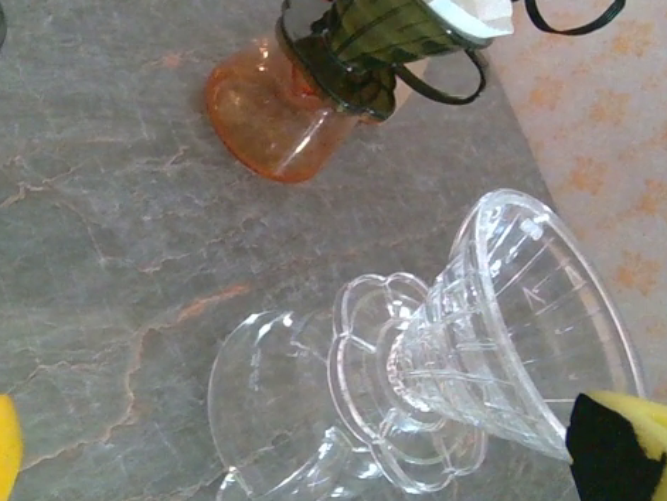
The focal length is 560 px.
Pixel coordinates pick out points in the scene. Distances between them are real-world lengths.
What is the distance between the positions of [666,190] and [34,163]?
721 millimetres

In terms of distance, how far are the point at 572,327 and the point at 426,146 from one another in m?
0.355

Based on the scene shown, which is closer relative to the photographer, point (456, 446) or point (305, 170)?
point (456, 446)

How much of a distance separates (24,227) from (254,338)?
0.454 ft

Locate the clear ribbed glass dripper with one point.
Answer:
(504, 314)

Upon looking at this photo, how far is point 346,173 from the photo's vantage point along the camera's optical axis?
1.505 ft

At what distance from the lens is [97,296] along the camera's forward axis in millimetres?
269

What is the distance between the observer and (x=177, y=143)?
0.345 meters

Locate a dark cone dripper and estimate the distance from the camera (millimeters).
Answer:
(385,10), 278 millimeters

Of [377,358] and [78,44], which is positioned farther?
[78,44]

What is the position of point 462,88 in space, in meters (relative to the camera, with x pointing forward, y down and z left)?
(0.706, -0.205, -0.162)

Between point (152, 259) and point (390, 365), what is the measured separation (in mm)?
143

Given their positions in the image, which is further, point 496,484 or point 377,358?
point 496,484

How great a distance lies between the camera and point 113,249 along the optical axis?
0.285 metres

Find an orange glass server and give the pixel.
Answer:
(271, 122)

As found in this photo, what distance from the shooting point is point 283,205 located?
0.390m

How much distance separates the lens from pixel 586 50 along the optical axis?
79.4 cm

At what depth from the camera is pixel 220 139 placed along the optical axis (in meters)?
0.371

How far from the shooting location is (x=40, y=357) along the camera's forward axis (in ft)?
0.787

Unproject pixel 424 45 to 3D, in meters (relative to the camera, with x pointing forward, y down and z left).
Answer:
(0.291, -0.108, -0.047)
